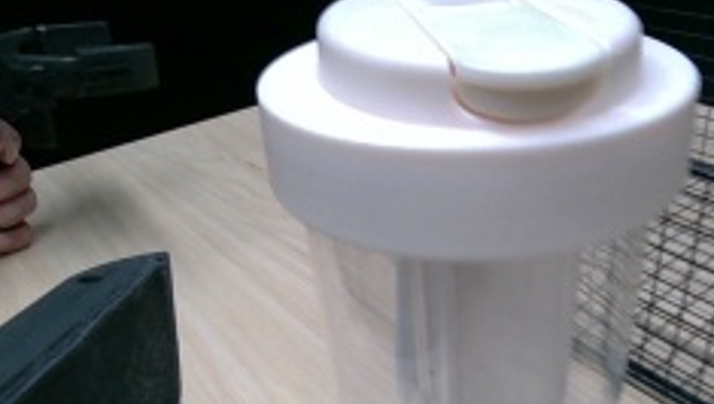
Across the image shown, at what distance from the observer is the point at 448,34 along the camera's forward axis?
0.368ft

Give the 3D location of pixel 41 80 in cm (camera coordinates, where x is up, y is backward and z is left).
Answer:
(6.0, -34.7, 15.6)

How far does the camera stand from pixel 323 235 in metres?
0.117

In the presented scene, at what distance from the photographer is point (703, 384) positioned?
0.869ft

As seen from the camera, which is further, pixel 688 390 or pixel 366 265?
pixel 688 390

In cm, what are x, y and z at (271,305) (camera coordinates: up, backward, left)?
(-5.4, -35.1, 4.4)

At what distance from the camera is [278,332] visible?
1.084ft

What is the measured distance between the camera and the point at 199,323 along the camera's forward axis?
0.344m

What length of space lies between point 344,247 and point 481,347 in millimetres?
31

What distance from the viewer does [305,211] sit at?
0.118 metres

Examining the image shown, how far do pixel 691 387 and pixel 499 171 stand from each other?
0.222 m

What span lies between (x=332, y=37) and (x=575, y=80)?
0.045m

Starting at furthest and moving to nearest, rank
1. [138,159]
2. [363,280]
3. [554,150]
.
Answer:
[138,159] > [363,280] > [554,150]

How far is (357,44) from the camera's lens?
0.114 metres

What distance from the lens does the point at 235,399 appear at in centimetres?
29.3

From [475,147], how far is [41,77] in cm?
30.8

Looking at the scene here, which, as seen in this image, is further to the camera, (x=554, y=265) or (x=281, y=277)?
(x=281, y=277)

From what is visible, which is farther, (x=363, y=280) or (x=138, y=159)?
(x=138, y=159)

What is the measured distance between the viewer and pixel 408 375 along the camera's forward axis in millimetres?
129

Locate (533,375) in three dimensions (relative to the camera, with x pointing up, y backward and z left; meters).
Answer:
(-0.034, -0.124, -0.034)

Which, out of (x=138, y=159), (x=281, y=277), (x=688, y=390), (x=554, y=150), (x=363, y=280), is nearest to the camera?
(x=554, y=150)

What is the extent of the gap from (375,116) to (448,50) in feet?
0.053
